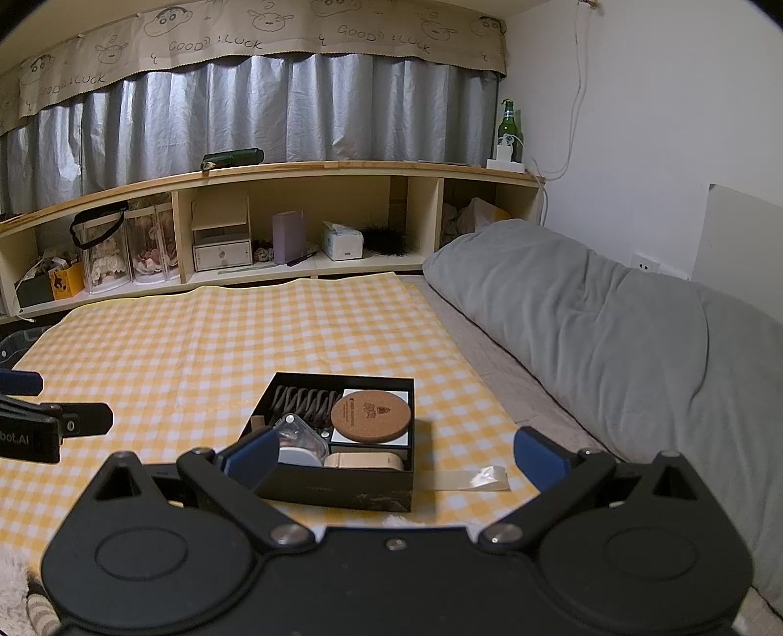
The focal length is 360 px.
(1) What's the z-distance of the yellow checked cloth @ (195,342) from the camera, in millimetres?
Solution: 651 millimetres.
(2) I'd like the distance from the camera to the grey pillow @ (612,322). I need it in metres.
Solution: 0.566 metres.
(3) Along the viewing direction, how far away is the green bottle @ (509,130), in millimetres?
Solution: 1022 millimetres.
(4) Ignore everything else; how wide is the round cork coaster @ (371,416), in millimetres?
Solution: 99 millimetres.
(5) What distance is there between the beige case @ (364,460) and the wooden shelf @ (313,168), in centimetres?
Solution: 71.2 centimetres.
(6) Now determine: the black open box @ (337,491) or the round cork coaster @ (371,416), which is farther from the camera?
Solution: The round cork coaster.
